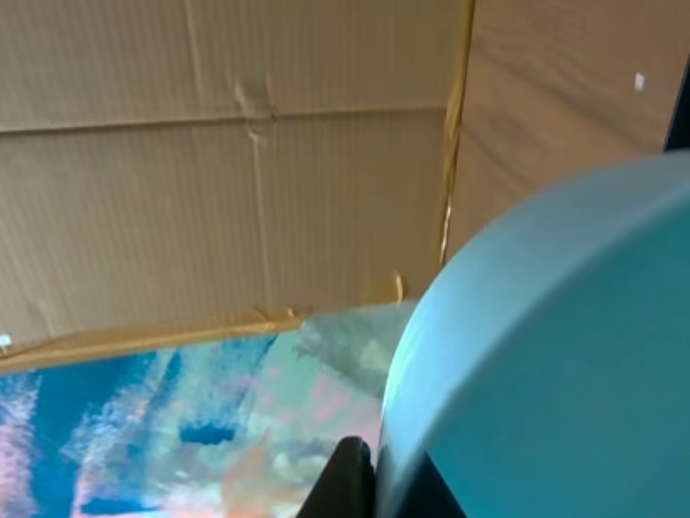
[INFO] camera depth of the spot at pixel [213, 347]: 23 inches
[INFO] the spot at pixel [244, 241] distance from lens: 20 inches
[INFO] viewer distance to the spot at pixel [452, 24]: 18 inches
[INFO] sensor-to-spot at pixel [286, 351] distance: 24 inches
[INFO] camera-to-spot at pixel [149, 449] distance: 25 inches
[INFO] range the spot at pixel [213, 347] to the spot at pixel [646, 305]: 20 inches
